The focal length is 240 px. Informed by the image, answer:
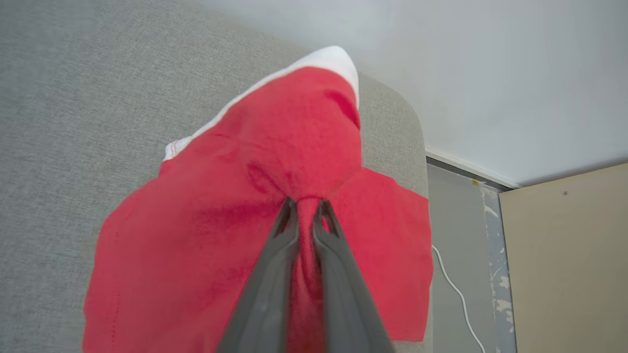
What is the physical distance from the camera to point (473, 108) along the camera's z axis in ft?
1.836

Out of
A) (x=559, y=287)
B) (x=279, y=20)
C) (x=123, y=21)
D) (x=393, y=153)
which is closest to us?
(x=123, y=21)

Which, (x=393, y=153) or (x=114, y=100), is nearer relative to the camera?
(x=114, y=100)

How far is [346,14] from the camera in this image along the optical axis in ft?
1.311

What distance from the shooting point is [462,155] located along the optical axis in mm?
741

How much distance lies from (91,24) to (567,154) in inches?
41.29

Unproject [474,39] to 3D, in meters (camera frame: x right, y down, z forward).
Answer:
(0.287, -0.274, 0.411)

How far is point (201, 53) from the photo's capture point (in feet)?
0.780

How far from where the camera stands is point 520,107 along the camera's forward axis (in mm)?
534

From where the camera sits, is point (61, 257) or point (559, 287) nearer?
point (61, 257)

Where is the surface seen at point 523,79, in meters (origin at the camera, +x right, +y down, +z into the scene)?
(0.430, -0.233, 0.466)

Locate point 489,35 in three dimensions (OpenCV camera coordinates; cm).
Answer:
(30.8, -27.5, 39.9)

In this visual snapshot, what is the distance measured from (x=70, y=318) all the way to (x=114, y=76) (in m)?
0.191

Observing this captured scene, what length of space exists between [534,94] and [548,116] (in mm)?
99

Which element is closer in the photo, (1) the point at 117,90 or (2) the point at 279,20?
(1) the point at 117,90

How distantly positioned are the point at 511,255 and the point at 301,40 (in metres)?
1.035

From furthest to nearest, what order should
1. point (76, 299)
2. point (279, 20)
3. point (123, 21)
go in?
point (279, 20) > point (123, 21) > point (76, 299)

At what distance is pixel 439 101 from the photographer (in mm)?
556

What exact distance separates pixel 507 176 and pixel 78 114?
3.544 ft

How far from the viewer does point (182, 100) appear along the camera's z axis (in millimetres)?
215

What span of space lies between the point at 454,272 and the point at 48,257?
0.904 metres

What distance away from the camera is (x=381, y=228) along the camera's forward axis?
0.805 feet

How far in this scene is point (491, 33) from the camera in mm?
396
